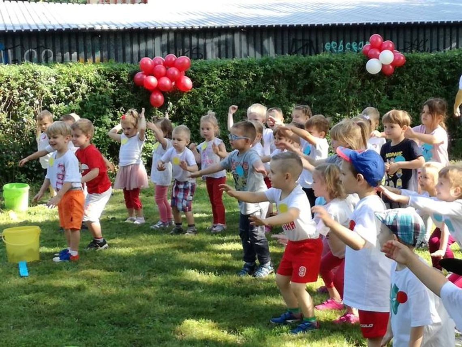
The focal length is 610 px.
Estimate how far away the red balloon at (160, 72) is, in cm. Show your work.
Edge pixels: (157, 64), (157, 79)
Real span ≈ 29.3 cm
Span in pixels = 79 − 64 = 15 px
Distance from the camera = focal length × real span ÷ span in pixels = 610 × 29.3 ÷ 15 = 1191.5 cm
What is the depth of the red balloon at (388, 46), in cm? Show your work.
Edge pixels: (380, 49), (394, 49)
Real span ≈ 34.2 cm
Span in pixels = 394 − 380 = 14 px
Distance from the camera = focal length × real span ÷ span in pixels = 610 × 34.2 ÷ 14 = 1490.1 cm
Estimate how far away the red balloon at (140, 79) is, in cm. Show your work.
Edge pixels: (141, 71), (137, 85)
Real span ≈ 29.9 cm
Span in pixels = √((141 − 137)² + (85 − 71)²) = 15 px
Distance from the camera = focal length × real span ÷ span in pixels = 610 × 29.9 ÷ 15 = 1215.9 cm
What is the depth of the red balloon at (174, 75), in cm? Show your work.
Edge pixels: (167, 68), (178, 78)
Real span ≈ 29.9 cm
Span in pixels = √((178 − 167)² + (78 − 68)²) = 15 px
Distance from the camera = focal length × real span ÷ span in pixels = 610 × 29.9 ÷ 15 = 1215.9 cm
